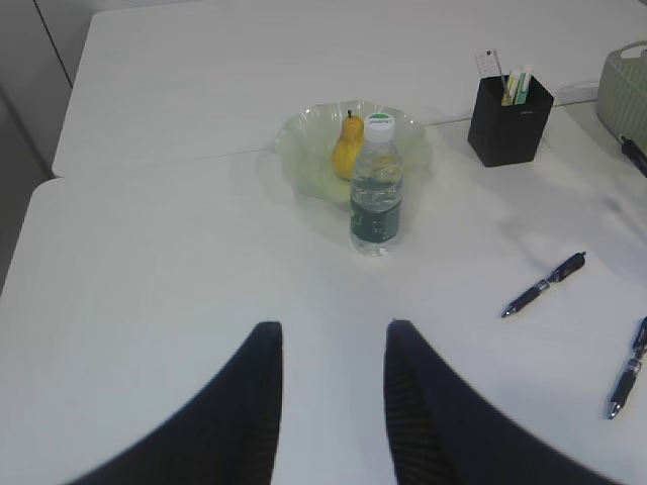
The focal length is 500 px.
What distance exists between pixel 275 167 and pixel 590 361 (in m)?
0.470

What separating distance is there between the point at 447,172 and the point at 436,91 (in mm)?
221

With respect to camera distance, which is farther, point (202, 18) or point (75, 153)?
point (202, 18)

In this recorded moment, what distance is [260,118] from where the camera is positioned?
2.719 ft

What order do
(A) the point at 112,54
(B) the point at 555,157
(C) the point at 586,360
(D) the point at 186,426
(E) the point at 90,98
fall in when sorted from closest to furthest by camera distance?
(D) the point at 186,426 → (C) the point at 586,360 → (B) the point at 555,157 → (E) the point at 90,98 → (A) the point at 112,54

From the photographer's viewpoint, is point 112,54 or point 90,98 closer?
point 90,98

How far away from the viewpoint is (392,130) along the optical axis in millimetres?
503

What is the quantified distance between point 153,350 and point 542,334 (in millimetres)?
410

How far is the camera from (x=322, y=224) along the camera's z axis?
65.0 cm

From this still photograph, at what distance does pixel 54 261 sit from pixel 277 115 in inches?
15.89

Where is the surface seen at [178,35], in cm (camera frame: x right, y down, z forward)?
(-30.7, -40.0, 105.4)

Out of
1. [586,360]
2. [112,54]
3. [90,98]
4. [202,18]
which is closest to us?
[586,360]

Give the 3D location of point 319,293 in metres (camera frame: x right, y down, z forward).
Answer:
(-0.005, 0.078, 0.572)

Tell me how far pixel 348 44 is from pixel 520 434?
1006mm

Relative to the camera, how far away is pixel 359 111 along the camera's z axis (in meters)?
0.748

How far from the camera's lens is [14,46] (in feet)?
3.767

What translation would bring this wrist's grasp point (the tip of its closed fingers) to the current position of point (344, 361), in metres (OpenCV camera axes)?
(0.018, 0.108, 0.391)

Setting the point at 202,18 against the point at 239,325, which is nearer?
the point at 239,325

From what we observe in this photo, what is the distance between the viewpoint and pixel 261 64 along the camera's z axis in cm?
96.0

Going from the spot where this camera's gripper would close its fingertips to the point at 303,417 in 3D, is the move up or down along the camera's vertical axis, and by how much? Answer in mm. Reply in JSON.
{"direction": "down", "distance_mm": 150}

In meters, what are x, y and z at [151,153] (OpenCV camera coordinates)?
(-0.268, -0.113, 0.773)

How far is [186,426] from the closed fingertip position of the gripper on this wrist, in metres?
0.051

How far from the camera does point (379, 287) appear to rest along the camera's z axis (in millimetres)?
575

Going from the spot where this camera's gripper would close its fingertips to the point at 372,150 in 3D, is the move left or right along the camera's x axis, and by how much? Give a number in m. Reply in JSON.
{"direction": "right", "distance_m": 0.047}

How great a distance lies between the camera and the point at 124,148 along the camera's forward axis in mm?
784

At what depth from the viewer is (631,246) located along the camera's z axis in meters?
0.608

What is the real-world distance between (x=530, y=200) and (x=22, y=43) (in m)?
1.145
